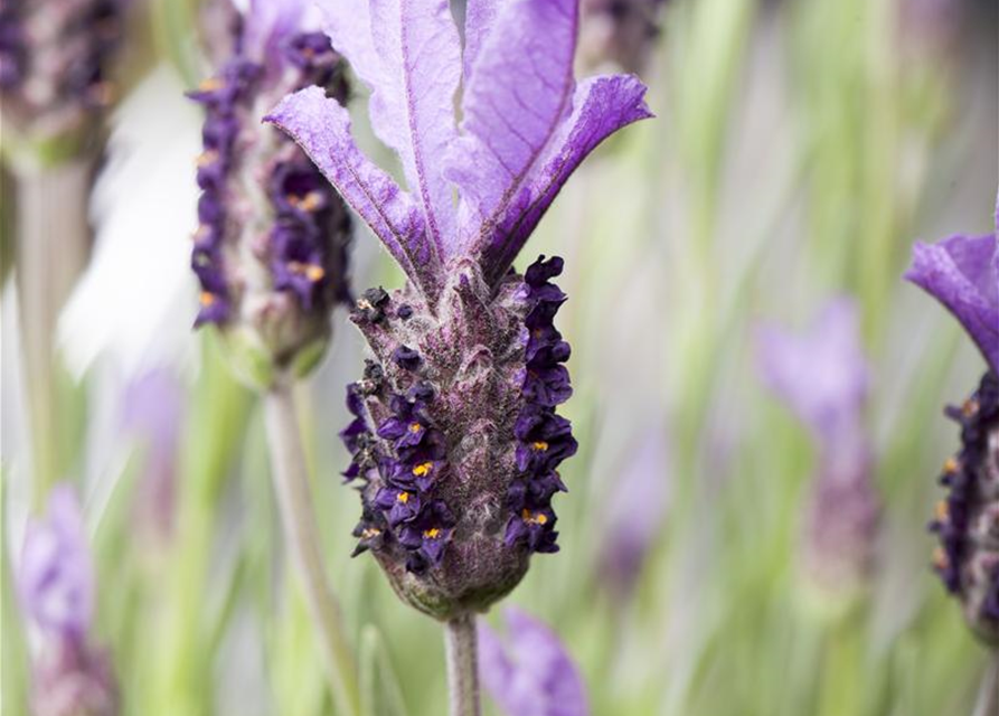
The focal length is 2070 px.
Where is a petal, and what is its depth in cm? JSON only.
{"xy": [561, 162], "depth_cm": 15.8}
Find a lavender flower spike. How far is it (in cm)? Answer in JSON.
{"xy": [838, 437], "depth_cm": 26.4}
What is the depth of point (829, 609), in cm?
25.4
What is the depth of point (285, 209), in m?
0.187
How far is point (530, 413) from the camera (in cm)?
16.0
